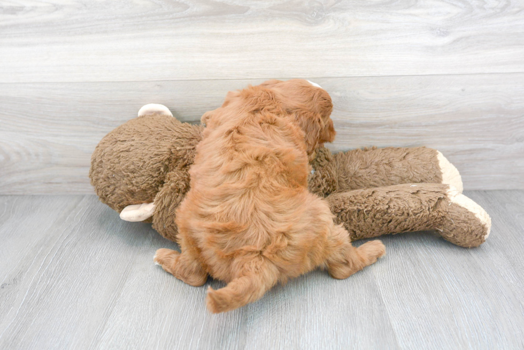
How long is the brown plush toy in reality?
(a) 145 mm
(b) 509 mm
(c) 272 mm
(d) 77 mm
(b)
Which has more distance from the camera: the golden puppy or the brown plush toy?
(a) the brown plush toy
(b) the golden puppy
(a)
Quick check: how far is the golden puppy at column 260, row 197 from the brown plush toy at column 336, row 178?
(a) 171 mm
(b) 87 mm
(a)
